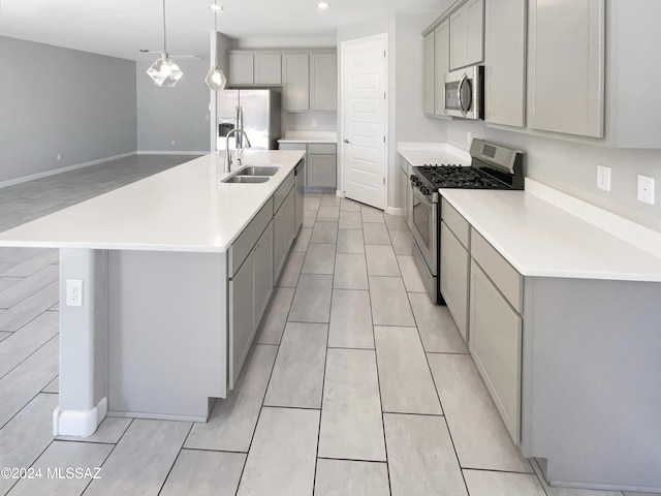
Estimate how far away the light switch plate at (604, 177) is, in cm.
223.4
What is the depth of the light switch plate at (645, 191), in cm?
192.7
